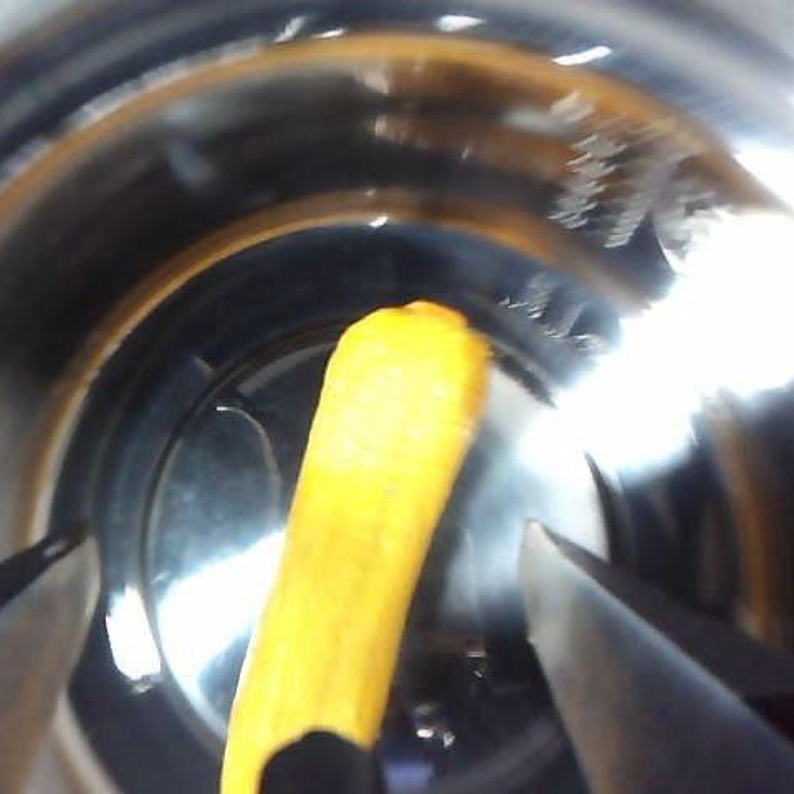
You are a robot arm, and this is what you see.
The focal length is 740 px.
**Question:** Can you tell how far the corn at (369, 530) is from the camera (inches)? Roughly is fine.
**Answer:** About 6 inches

